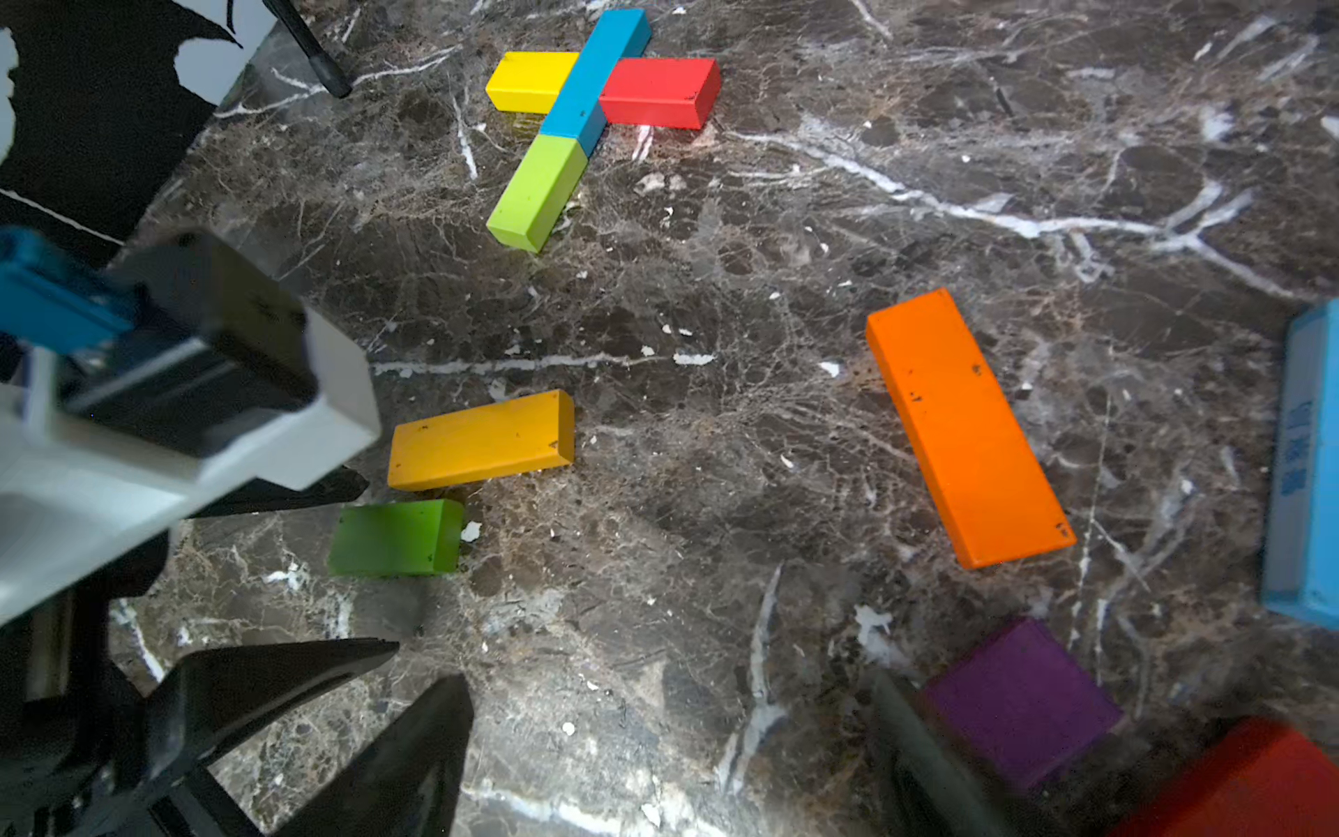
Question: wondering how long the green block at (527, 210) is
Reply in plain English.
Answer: It comes to about 2.5 inches.

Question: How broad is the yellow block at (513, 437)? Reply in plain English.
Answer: About 1.2 inches.

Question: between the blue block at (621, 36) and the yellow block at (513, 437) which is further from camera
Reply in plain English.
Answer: The blue block lies farther out.

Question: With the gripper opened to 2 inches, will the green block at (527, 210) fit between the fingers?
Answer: Yep

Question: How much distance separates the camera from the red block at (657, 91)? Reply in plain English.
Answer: It's about 9.7 inches away.

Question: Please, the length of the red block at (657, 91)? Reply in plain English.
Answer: Best guess, 2.5 inches.

